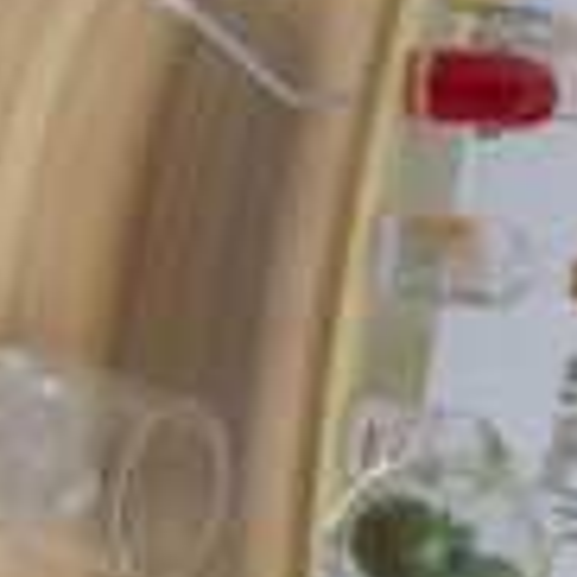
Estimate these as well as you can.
measured depth of point (x=149, y=548) - 17.7 centimeters.
estimated depth of point (x=193, y=104) - 36.2 centimeters.
farther from viewpoint point (x=149, y=573) vs point (x=187, y=320) - Point (x=187, y=320).
